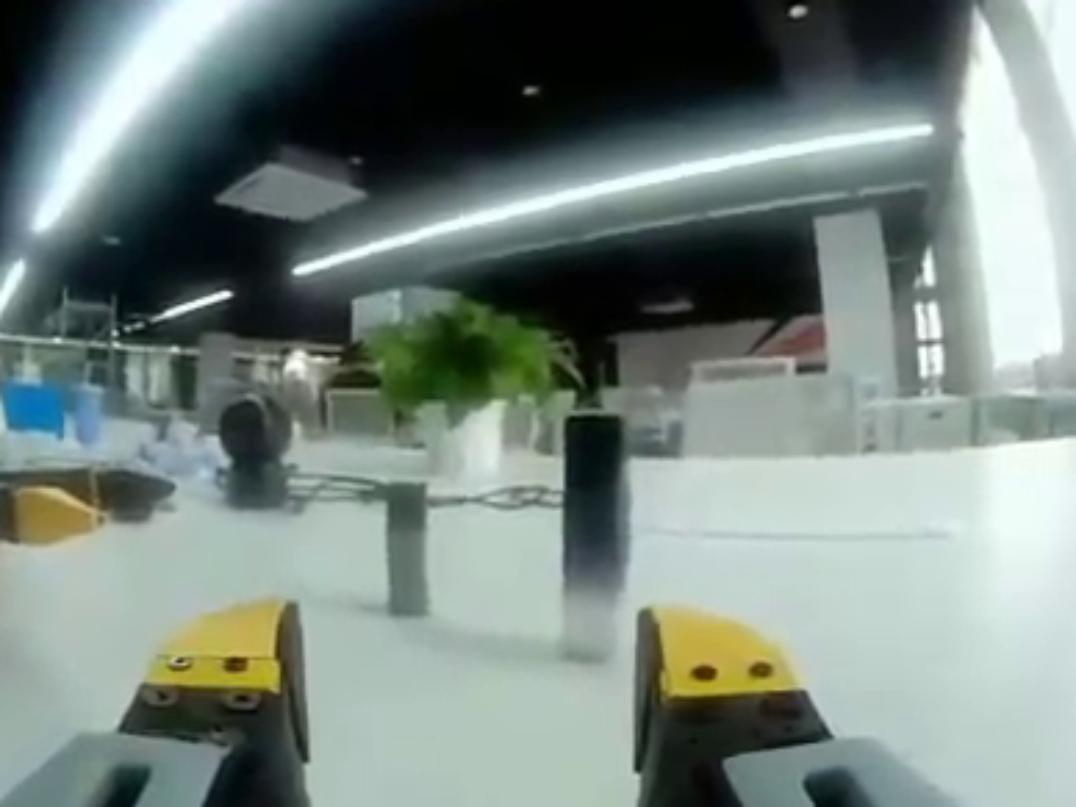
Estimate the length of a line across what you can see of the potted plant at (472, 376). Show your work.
Physical span: about 27.5 cm
Edge pixels: (414, 417), (541, 328)
Span in the image = sqrt((541 - 414)^2 + (417 - 328)^2) = 155 px
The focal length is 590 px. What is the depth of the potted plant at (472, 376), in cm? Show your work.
Depth = focal length * physical span / span in the image = 590 * 27.5 / 155 = 104.7 cm
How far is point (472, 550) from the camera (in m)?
0.49
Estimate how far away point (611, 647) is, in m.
0.26
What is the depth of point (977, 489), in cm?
46.8
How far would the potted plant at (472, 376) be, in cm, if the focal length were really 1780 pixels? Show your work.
Depth = focal length * physical span / span in the image = 1780 * 27.5 / 155 = 315.8 cm
